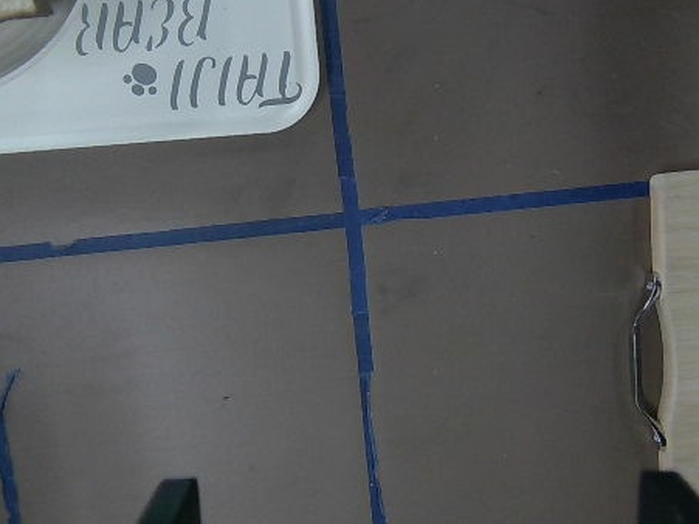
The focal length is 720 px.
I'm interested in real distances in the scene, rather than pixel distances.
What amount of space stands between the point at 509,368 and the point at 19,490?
13.04 inches

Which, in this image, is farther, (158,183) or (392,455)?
(392,455)

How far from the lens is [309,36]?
1.396 ft

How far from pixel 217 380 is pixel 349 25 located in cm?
23.9

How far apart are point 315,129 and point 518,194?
133 mm

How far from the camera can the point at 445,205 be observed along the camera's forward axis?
45.1 cm

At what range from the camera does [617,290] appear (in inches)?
18.12

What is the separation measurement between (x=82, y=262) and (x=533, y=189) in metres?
0.286

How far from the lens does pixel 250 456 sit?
0.483m

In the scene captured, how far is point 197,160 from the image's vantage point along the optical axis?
1.461 feet

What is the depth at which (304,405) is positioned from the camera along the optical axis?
18.75 inches

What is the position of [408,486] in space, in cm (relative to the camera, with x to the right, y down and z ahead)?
(3.9, 14.9, 48.7)

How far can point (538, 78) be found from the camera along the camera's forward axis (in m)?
0.435

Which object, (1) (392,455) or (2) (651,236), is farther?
(1) (392,455)

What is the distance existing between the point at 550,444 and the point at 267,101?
0.289m

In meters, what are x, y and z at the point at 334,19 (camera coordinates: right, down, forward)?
(-0.009, -0.146, 0.429)

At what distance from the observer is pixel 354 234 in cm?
45.5

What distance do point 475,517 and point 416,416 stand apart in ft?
0.270

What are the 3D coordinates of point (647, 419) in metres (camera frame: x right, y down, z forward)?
(0.195, 0.103, 0.474)

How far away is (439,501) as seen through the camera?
48.9 cm

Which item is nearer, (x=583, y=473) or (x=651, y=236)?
(x=651, y=236)
